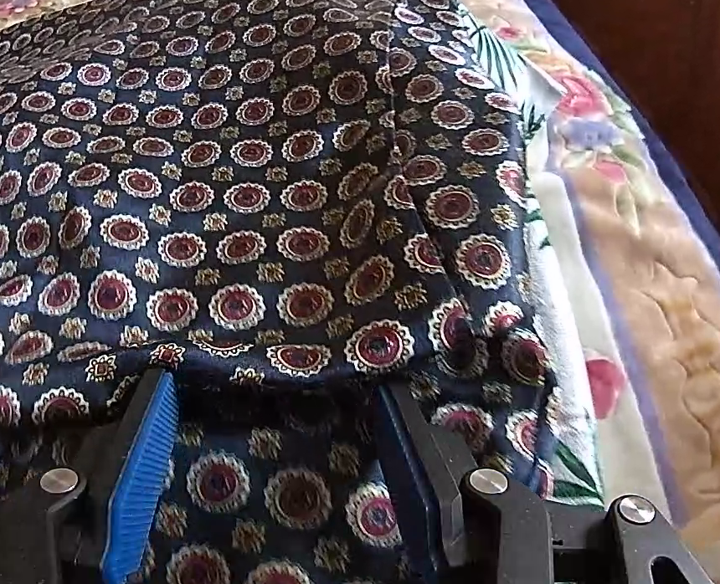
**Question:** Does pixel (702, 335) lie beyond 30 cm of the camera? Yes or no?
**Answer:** yes

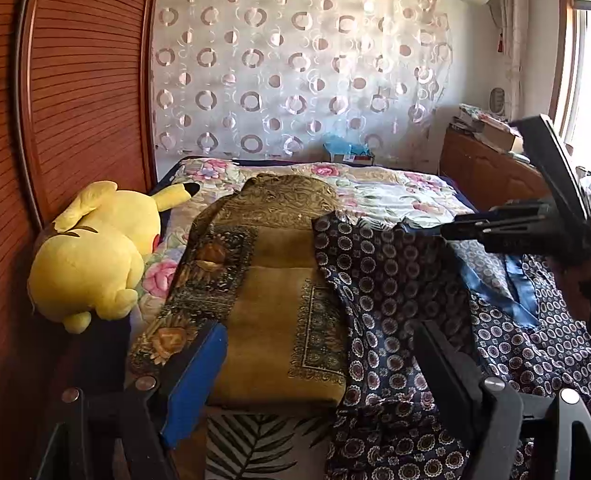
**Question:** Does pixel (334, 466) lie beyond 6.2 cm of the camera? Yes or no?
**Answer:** yes

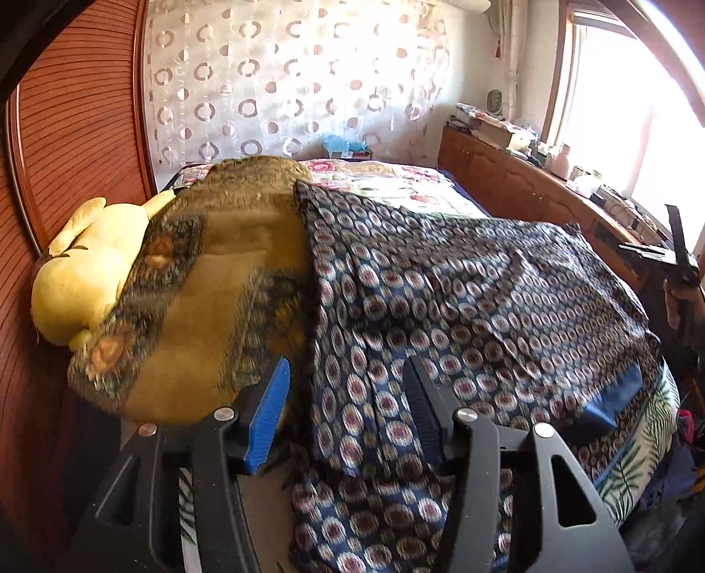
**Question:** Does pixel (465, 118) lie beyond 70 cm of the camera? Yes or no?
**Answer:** yes

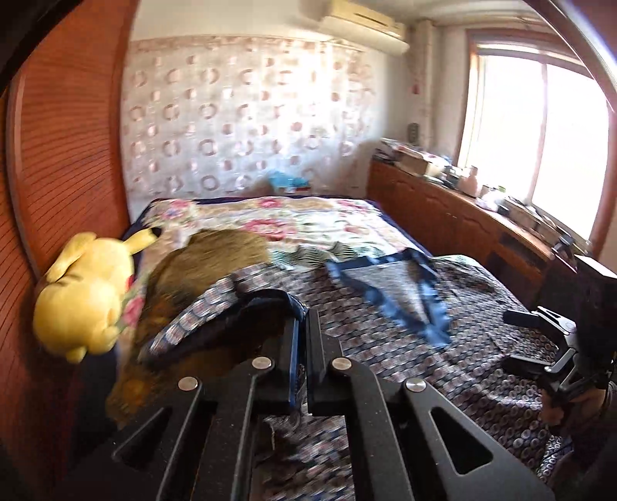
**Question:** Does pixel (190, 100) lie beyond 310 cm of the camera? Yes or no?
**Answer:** no

